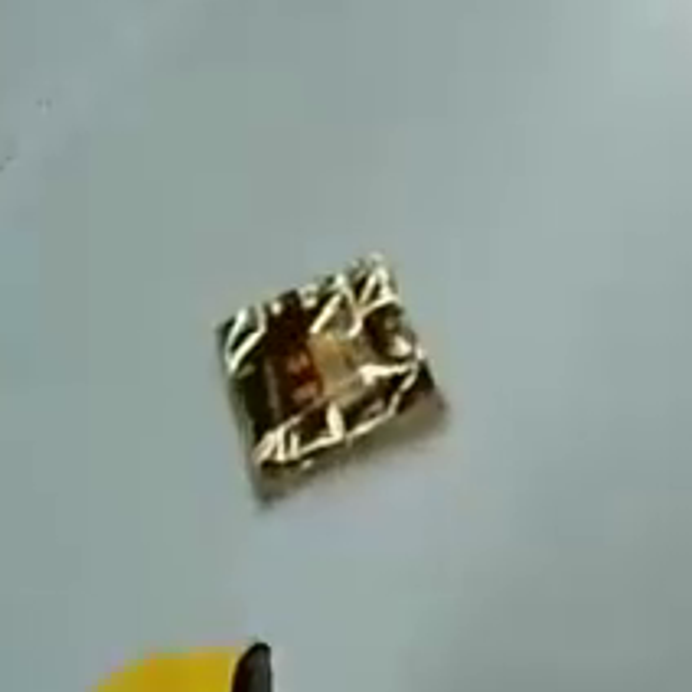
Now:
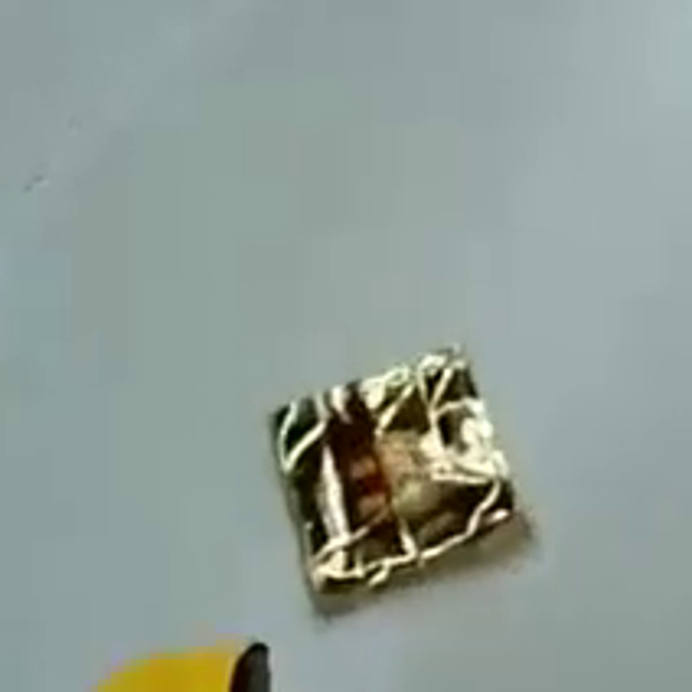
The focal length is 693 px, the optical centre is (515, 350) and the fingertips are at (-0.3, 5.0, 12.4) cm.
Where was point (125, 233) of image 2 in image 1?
[90, 193]
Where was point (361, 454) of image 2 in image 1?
[295, 351]
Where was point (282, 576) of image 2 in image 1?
[226, 467]
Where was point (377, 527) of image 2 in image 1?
[308, 415]
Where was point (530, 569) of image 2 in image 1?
[447, 442]
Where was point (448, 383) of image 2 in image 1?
[373, 287]
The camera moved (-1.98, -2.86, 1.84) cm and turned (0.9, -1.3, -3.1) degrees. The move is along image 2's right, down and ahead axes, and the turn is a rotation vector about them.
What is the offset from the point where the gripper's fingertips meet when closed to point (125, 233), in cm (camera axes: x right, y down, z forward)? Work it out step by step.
Same point in image 1: (90, 193)
Lens distortion: too large to triangulate
Depth by eye ≈ 23.7 cm
Right of the camera ≈ -15.3 cm
Down from the camera ≈ -4.6 cm
Offset = (right, down, depth) − fingertips = (-15.3, -4.6, 23.7) − (-0.3, 5.0, 12.4) = (-15.0, -9.6, 11.3) cm
If I closed now, would that point be between the fingertips? no
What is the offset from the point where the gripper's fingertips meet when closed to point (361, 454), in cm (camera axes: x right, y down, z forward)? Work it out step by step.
Same point in image 1: (295, 351)
Lens distortion: small
Without the rotation = (295, 351) rotated by (-0.9, 1.3, 3.1) degrees = (312, 350)
Disparity in y = 350 − 454 = -104 px
Pixels from centre = 350 − 350 = 0 px
Depth = (focal length × move down − pixels from centre × move ahead) ÷ disparity = (693 × (-2.86) − 0 × 1.84) ÷ (-104) = (-1981.98 − 0) ÷ (-104) = -1981.98 ÷ (-104) = 19.1 cm
Right of the camera = (x − centre x) × depth ÷ focal length = (361 − 515) × 19.1 ÷ 693 = -4.2 cm
Down from the camera = (y − centre y) × depth ÷ focal length = (454 − 350) × 19.1 ÷ 693 = 2.9 cm
Offset = (right, down, depth) − fingertips = (-4.2, 2.9, 19.1) − (-0.3, 5.0, 12.4) = (-3.9, -2.1, 6.7) cm
If I closed now, would that point be between the fingertips? no
